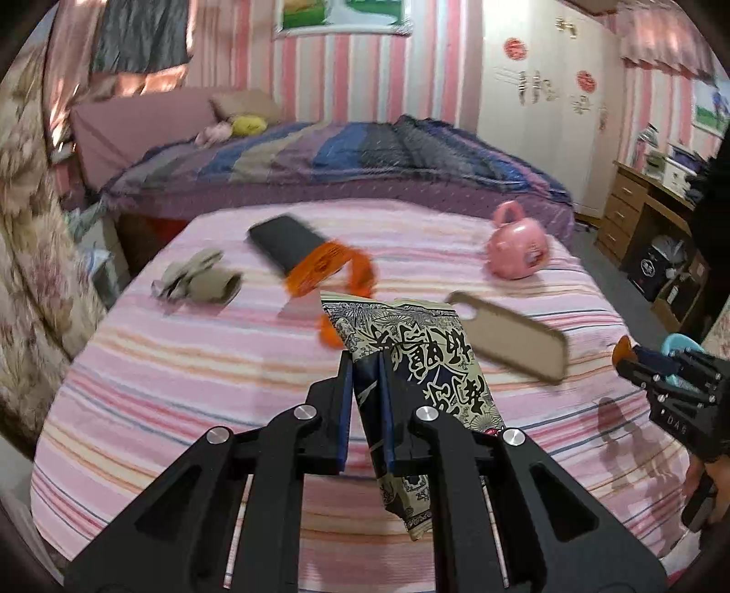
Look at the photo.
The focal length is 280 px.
> Find the real distance, not the image one, between the spot at (285, 141) and the spot at (597, 256). I need it in cm.
approximately 217.3 cm
> Find the real distance, not the image one, between the spot at (299, 62) and the spot at (164, 173). I need it in cm.
approximately 205.6 cm
> Find the real distance, not the image one, between the spot at (250, 389) and the spot at (439, 419). I need it in cm.
approximately 18.3 cm
> Estimate how far from the lens the spot at (285, 141) is. I need it in cm.
approximately 112.8 cm
> In this photo, does the spot at (164, 173) lie less than 200 cm from the point the shot was taken from? (yes/no)
yes
> Measure how much further back the spot at (299, 62) is relative to the spot at (256, 240). I need it in cm.
approximately 164.9 cm
> Does the camera see the spot at (597, 256) from a shorter distance than the spot at (250, 389)? (yes/no)
no
> How far off is the spot at (439, 419) from whoever took this picture, in cm?
approximately 7.4 cm
